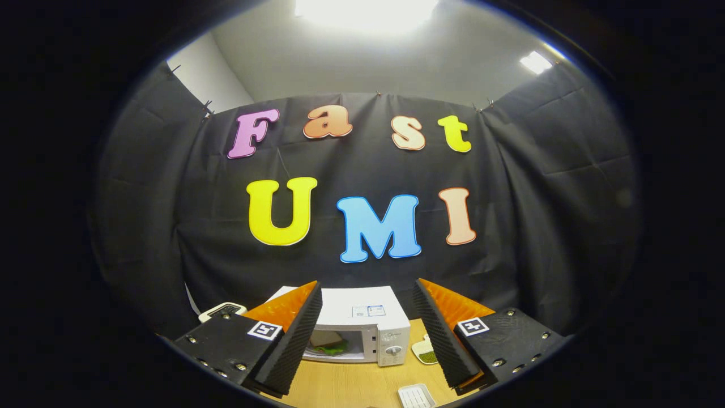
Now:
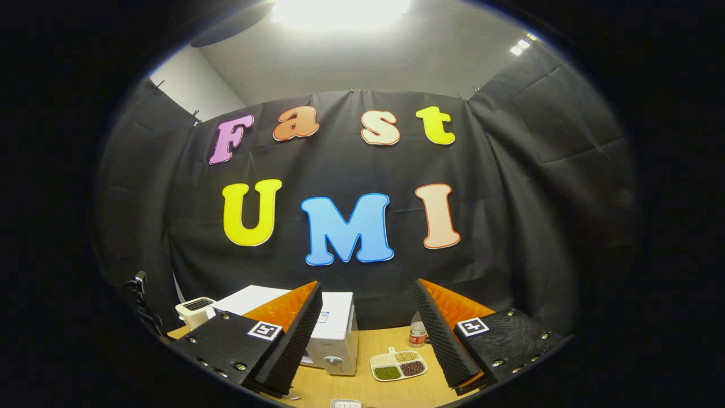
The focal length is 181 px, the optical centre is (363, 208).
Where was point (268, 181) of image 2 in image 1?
[302, 179]
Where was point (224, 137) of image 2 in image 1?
[245, 131]
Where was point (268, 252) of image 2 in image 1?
[299, 251]
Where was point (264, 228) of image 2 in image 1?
[298, 227]
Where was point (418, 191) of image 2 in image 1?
[441, 194]
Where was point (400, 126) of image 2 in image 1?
[425, 133]
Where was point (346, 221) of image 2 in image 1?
[381, 220]
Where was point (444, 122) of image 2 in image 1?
[462, 131]
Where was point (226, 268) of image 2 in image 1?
[248, 269]
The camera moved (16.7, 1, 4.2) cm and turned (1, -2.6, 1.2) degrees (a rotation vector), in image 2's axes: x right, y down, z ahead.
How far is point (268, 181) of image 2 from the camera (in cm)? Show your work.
Same point in image 1: (302, 179)
Lens distortion: too large to triangulate
Estimated depth ≈ 66.2 cm
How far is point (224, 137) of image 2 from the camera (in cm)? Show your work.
Same point in image 1: (245, 131)
Lens distortion: too large to triangulate
Estimated depth ≈ 66.3 cm
